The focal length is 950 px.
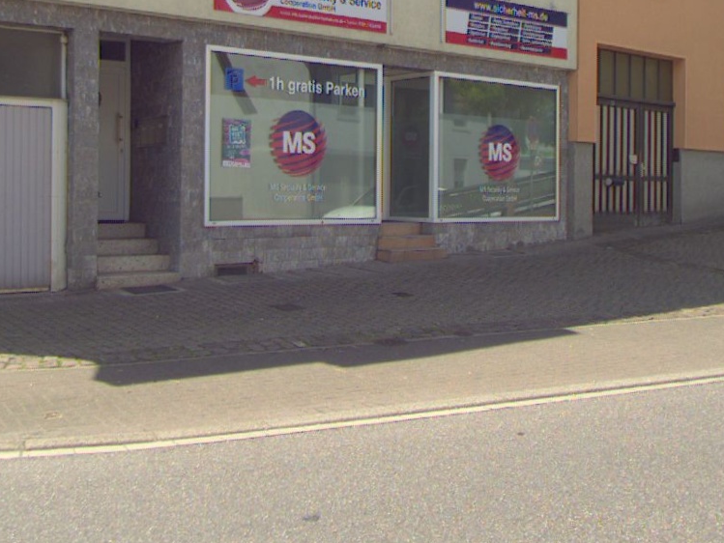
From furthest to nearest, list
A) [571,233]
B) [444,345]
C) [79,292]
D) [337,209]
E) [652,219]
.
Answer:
[652,219] > [571,233] > [337,209] > [79,292] > [444,345]

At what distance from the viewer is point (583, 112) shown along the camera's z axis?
16515 millimetres

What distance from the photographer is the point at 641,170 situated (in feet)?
60.6

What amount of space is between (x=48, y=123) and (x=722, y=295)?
8.55 meters

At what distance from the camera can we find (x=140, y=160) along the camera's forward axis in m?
12.5

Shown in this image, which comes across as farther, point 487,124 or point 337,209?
point 487,124

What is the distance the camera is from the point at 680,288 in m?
12.8

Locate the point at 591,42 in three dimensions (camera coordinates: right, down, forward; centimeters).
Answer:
(396, -385, 1669)

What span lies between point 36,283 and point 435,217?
6330 mm

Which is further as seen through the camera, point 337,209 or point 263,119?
point 337,209

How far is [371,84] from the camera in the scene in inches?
529

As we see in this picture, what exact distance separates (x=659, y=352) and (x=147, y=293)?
5217mm

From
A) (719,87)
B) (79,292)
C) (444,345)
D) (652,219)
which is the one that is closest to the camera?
(444,345)

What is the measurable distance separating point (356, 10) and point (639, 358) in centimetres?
645

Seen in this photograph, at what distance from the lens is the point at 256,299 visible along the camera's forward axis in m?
10.3

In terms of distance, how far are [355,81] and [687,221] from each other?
7.76 m

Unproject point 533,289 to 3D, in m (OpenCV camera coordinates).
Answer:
(2.07, 0.19, 12.01)

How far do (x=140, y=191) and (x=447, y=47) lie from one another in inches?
204

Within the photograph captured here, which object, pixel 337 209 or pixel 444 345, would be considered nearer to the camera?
pixel 444 345

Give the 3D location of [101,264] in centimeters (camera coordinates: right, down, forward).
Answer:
(-317, -9, 1132)

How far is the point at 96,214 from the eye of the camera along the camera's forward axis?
12121mm

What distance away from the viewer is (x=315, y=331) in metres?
9.04

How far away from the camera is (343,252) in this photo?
13.4 m
